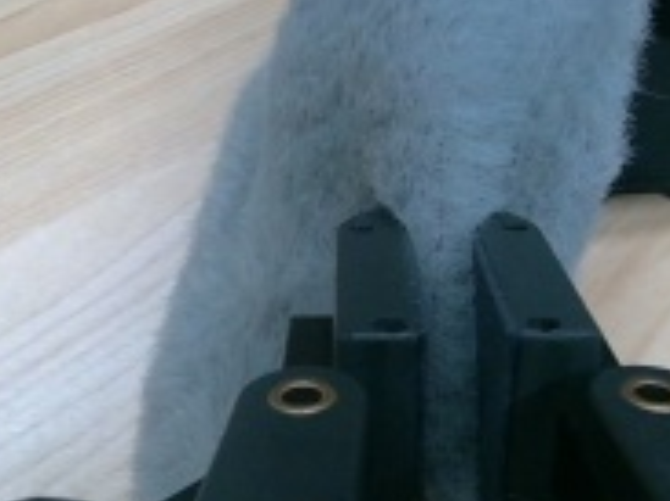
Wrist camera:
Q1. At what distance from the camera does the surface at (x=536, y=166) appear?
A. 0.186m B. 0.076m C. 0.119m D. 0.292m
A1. C. 0.119m

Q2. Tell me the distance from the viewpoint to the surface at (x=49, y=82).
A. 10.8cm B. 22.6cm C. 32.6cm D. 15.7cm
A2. B. 22.6cm

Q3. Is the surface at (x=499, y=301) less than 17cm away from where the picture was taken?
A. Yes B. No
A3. A. Yes

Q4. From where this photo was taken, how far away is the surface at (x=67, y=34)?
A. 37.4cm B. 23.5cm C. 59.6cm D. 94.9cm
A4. B. 23.5cm

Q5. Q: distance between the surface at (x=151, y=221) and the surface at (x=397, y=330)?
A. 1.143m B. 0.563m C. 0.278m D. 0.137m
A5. D. 0.137m

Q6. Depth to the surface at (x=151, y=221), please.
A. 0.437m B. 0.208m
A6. B. 0.208m

